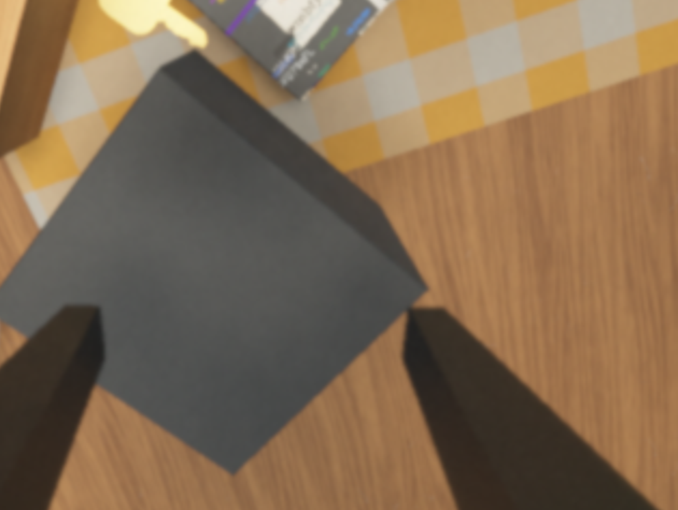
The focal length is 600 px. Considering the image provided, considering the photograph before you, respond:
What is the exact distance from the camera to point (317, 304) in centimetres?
20.5

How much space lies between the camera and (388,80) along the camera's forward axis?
0.275m

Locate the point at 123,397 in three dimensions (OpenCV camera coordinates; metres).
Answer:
(-0.079, 0.052, 0.210)

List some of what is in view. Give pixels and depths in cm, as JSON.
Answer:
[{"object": "box", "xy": [216, 265], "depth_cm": 19.5}]

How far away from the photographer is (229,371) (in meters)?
0.211

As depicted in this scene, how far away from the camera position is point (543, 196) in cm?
30.5

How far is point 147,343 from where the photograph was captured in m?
0.203

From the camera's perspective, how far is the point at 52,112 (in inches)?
10.27

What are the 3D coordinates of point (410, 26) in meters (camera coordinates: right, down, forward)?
(0.028, -0.098, 0.267)

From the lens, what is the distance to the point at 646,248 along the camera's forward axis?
0.322 meters

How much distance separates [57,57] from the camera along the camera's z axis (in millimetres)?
245
